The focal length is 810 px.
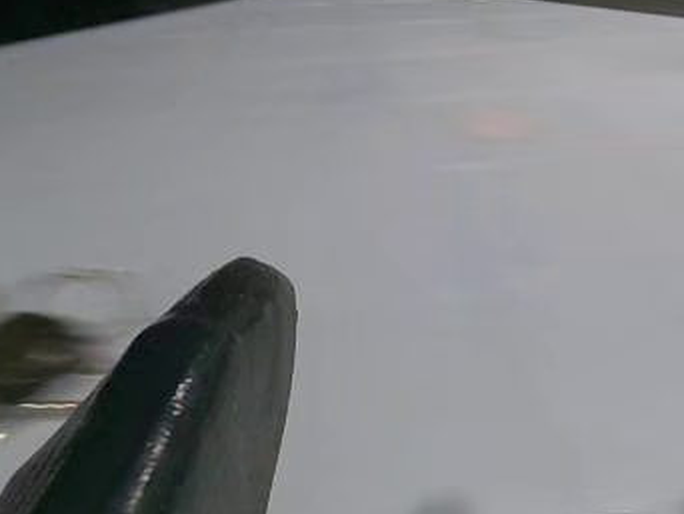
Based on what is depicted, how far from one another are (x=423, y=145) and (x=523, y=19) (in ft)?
1.47

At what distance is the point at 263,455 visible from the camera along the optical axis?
8.7 cm

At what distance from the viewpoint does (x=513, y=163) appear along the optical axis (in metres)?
0.41

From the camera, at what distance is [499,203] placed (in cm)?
36.3

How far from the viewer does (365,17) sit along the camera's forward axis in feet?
2.71

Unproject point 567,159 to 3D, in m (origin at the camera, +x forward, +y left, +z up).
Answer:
(0.411, -0.116, 0.051)

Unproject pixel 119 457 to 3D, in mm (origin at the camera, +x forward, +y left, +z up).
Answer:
(64, 17, -15)

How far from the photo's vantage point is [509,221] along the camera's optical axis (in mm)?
345

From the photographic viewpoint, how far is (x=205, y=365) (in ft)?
0.24

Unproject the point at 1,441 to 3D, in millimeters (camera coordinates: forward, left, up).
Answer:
(228, 91, -49)

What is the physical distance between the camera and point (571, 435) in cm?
22.0

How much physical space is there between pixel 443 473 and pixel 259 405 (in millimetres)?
134

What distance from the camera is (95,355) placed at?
25.9cm

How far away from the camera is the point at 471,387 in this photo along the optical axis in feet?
0.79
